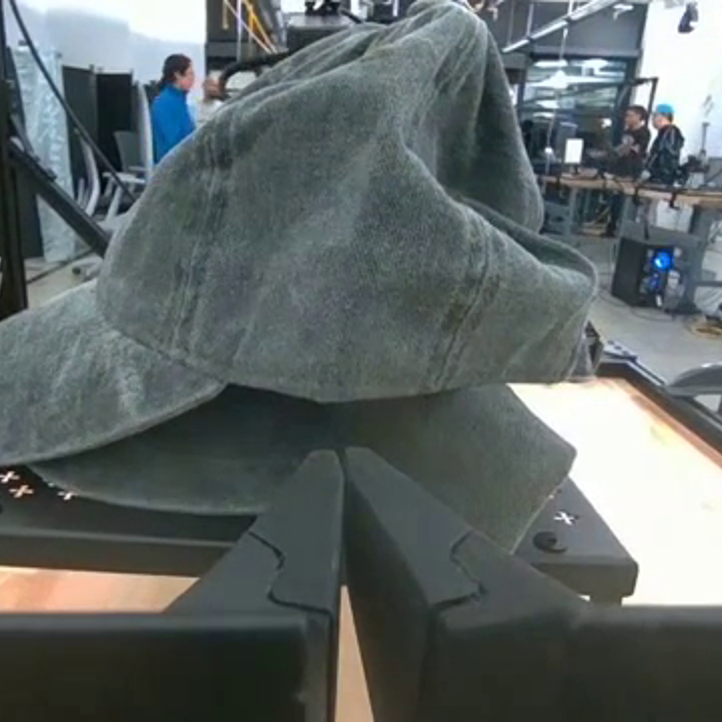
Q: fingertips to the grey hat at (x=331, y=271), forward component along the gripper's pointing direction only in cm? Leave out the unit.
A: 5.9
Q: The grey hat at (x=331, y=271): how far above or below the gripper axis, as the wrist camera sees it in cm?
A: up: 2.2
